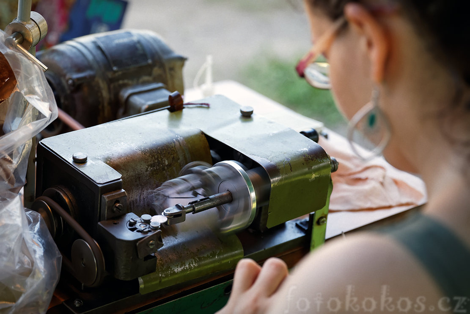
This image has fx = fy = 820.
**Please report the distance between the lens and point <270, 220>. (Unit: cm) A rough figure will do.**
98 cm

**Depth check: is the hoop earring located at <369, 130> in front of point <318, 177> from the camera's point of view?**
yes

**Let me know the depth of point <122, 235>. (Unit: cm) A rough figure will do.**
87 cm

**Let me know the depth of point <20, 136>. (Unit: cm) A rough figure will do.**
90 cm

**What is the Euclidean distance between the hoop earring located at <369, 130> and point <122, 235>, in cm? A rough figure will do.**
31 cm

